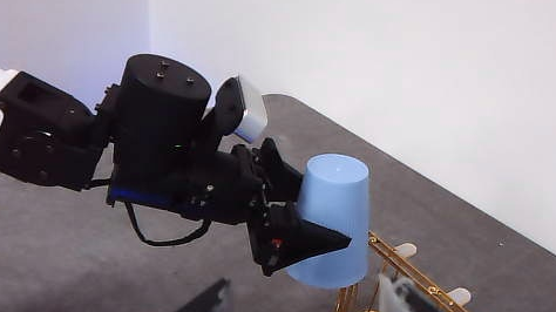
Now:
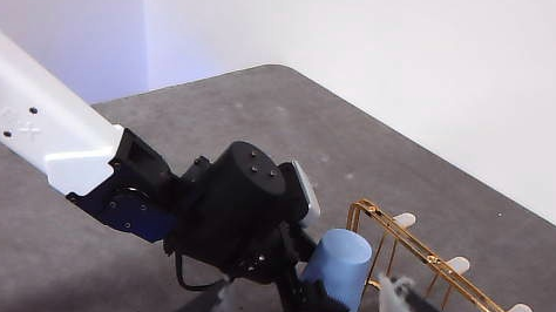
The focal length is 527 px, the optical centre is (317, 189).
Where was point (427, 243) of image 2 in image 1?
[428, 273]
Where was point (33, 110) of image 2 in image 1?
moved
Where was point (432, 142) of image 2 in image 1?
[432, 171]
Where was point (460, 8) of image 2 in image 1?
[459, 41]
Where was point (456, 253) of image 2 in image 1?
[458, 284]
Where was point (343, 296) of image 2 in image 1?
moved
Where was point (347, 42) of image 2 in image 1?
[348, 73]
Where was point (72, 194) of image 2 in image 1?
moved
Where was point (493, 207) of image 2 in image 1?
[493, 236]
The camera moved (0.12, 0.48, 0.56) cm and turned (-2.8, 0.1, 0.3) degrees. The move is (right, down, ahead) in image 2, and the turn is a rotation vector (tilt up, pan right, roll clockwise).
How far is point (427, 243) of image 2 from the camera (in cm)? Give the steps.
In image 1: (428, 273)
Lens distortion: small
Without the rotation = (428, 273) rotated by (2.8, -0.1, -0.3) degrees = (427, 246)
Parallax in y = 246 - 243 = 3 px, too small to triangulate
Estimated depth ≈ 79.6 cm
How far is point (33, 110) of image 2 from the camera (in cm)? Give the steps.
In image 1: it moved, so can't triangulate
Estimated depth ≈ 38.4 cm
